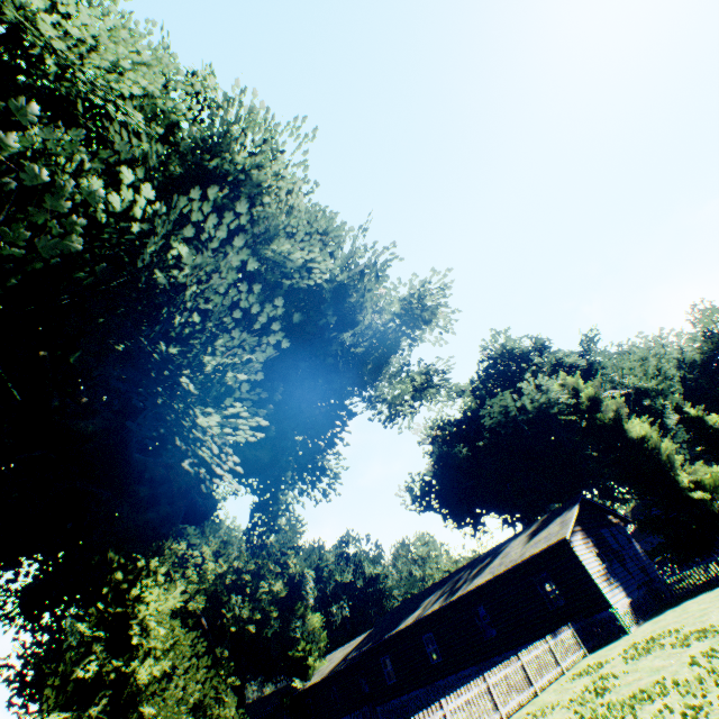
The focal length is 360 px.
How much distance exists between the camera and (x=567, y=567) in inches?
775

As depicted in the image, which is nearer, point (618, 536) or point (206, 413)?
point (206, 413)

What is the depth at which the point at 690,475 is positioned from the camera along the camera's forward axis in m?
23.7

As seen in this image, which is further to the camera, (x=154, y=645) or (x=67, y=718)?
(x=154, y=645)

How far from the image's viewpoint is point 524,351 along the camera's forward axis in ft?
147

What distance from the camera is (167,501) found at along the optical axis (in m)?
16.7

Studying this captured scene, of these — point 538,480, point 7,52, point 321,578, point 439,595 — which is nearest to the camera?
point 7,52

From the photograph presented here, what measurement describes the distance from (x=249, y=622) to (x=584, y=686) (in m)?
37.4

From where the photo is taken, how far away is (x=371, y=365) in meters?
29.7

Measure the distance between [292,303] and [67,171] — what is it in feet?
38.5

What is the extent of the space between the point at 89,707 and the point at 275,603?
4123 centimetres

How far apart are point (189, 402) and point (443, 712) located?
42.0 feet

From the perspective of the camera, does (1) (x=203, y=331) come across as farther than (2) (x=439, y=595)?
No

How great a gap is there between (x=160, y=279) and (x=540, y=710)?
18.6 meters

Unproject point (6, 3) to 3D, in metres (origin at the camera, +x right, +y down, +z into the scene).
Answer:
(-10.47, -10.53, 10.65)

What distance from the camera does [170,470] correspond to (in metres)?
18.0

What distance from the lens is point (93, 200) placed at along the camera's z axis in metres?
9.97

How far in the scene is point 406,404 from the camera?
1194 inches

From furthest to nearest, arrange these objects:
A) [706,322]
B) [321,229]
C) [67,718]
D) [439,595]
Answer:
[706,322] → [439,595] → [321,229] → [67,718]

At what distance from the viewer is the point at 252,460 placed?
2150 cm

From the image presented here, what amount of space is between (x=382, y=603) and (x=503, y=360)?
3995cm

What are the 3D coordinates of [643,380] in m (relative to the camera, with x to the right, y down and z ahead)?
(27.42, 2.01, 34.75)

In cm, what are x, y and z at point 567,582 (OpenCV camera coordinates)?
(1133, 1213, 1955)
